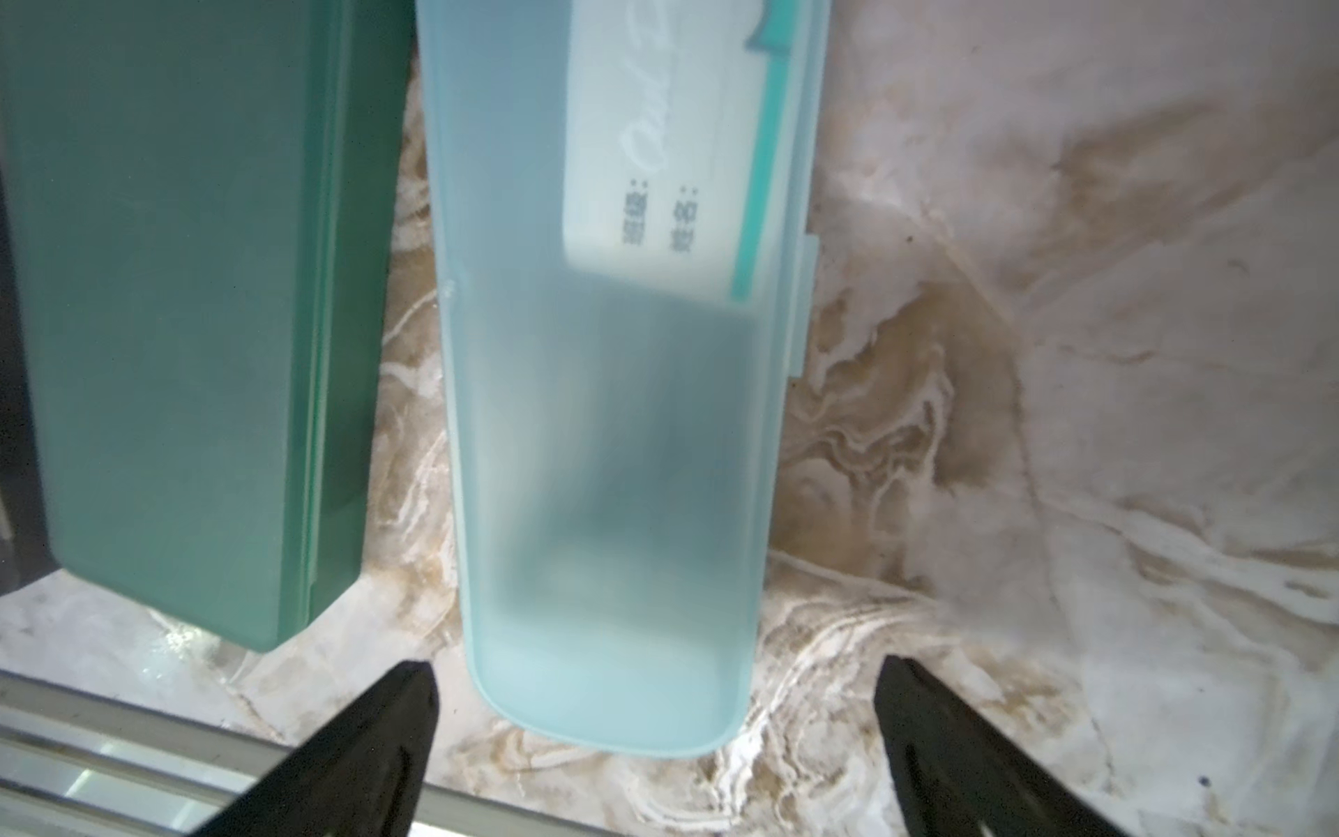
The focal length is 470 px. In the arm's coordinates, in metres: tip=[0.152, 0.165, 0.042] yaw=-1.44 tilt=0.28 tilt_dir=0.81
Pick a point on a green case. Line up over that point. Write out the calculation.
Green case: at (202, 146)
Going straight down, the gripper lands at: (673, 636)
Error right in the image ≈ -0.089 m
Error up in the image ≈ 0.095 m
Image right, in the arm's axes = (cos(yaw), sin(yaw)) = (cos(-1.44), sin(-1.44)) = (0.130, -0.991)
Image up, in the arm's axes = (-sin(yaw), cos(yaw)) = (0.991, 0.130)
Move = error right × image right + error up × image up = -0.089 × (0.130, -0.991) + 0.095 × (0.991, 0.130) = (0.083, 0.101) m
New position = tip + move = (0.152, 0.165) + (0.083, 0.101) = (0.235, 0.266) m
Distance to move = √(0.083² + 0.101²) = 0.131 m
Lined up before the move (within 0.02 m)? 0.131 ≥ 0.02, so no
